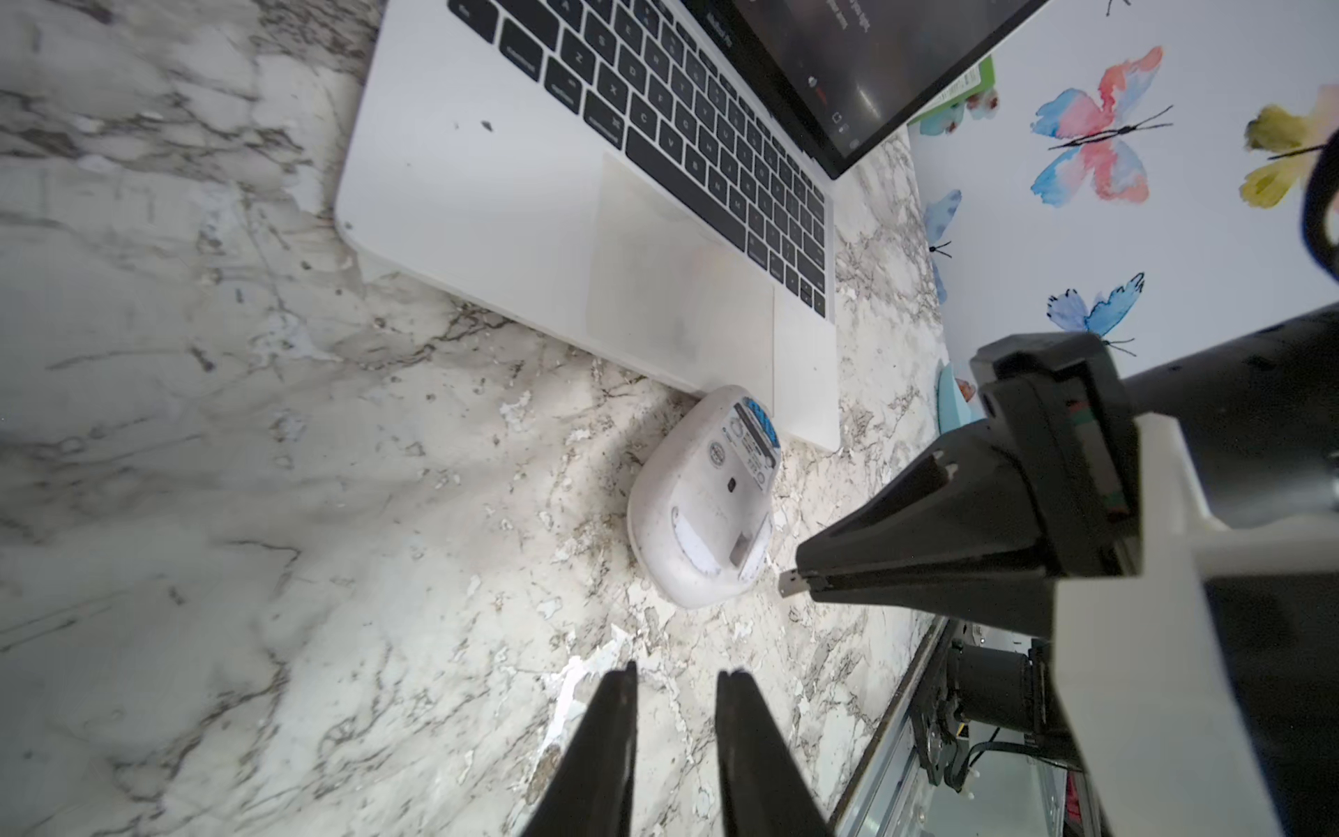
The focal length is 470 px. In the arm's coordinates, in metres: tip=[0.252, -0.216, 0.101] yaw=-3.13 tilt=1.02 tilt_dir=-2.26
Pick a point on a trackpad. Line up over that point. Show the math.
Trackpad: pixel (681, 294)
Going straight down, the gripper lands at: (480, 638)
Gap right in the image ≈ 0.084 m
Gap up in the image ≈ 0.144 m
Image right, in the arm's axes = (cos(yaw), sin(yaw)) = (cos(-3.13), sin(-3.13)) = (-1.000, -0.012)
Image up, in the arm's axes = (-sin(yaw), cos(yaw)) = (0.012, -1.000)
Move = gap right * image right + gap up * image up = 0.084 * (-1.000, -0.012) + 0.144 * (0.012, -1.000) = (-0.082, -0.145) m
Target = tip + move = (0.252, -0.216) + (-0.082, -0.145) = (0.170, -0.361) m
Distance to move = sqrt((-0.082)^2 + (-0.145)^2) = 0.167 m
Lined up already (within 0.02 m)? 0.167 >= 0.02, so no
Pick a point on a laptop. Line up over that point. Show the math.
Laptop: pixel (597, 161)
Going straight down, the gripper lands at: (480, 638)
Gap right in the image ≈ 0.029 m
Gap up in the image ≈ 0.184 m
Image right, in the arm's axes = (cos(yaw), sin(yaw)) = (cos(-3.13), sin(-3.13)) = (-1.000, -0.012)
Image up, in the arm's axes = (-sin(yaw), cos(yaw)) = (0.012, -1.000)
Move = gap right * image right + gap up * image up = 0.029 * (-1.000, -0.012) + 0.184 * (0.012, -1.000) = (-0.027, -0.184) m
Target = tip + move = (0.252, -0.216) + (-0.027, -0.184) = (0.225, -0.400) m
Distance to move = sqrt((-0.027)^2 + (-0.184)^2) = 0.186 m
Lined up already (within 0.02 m)? 0.186 >= 0.02, so no
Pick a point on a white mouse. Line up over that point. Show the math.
White mouse: pixel (699, 501)
Going straight down, the gripper lands at: (480, 638)
Gap right in the image ≈ 0.070 m
Gap up in the image ≈ 0.044 m
Image right, in the arm's axes = (cos(yaw), sin(yaw)) = (cos(-3.13), sin(-3.13)) = (-1.000, -0.012)
Image up, in the arm's axes = (-sin(yaw), cos(yaw)) = (0.012, -1.000)
Move = gap right * image right + gap up * image up = 0.070 * (-1.000, -0.012) + 0.044 * (0.012, -1.000) = (-0.069, -0.045) m
Target = tip + move = (0.252, -0.216) + (-0.069, -0.045) = (0.183, -0.261) m
Distance to move = sqrt((-0.069)^2 + (-0.045)^2) = 0.082 m
Lined up already (within 0.02 m)? 0.082 >= 0.02, so no
